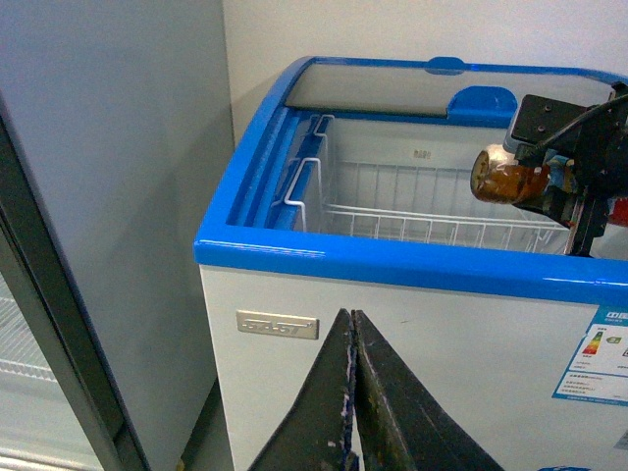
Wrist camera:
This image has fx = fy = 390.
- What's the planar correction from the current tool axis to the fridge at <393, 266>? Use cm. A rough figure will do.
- It's 5 cm right and 9 cm down in the gripper's frame.
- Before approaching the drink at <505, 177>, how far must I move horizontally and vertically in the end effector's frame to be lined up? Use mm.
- Aligning the claw with the drink at <505, 177> in the gripper's frame takes 155 mm right and 49 mm down.
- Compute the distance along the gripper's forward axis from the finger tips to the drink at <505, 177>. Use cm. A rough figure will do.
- About 24 cm.
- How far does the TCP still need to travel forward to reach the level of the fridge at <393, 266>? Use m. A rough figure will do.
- 0.16 m or so.
